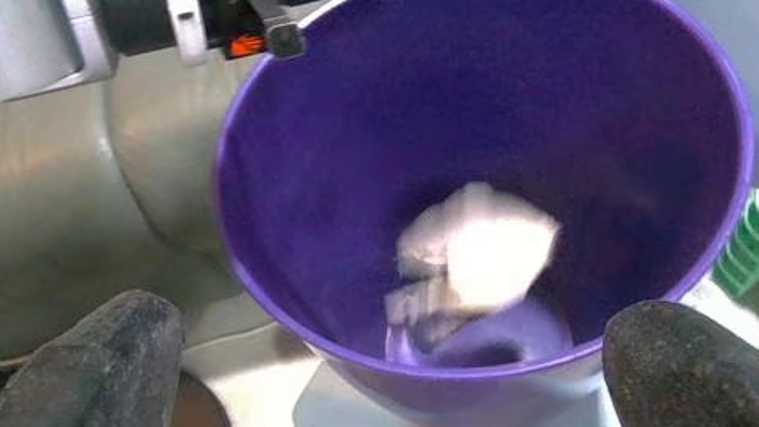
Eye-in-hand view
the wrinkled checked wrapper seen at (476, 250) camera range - 52.7 cm
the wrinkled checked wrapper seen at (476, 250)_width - 11.6 cm
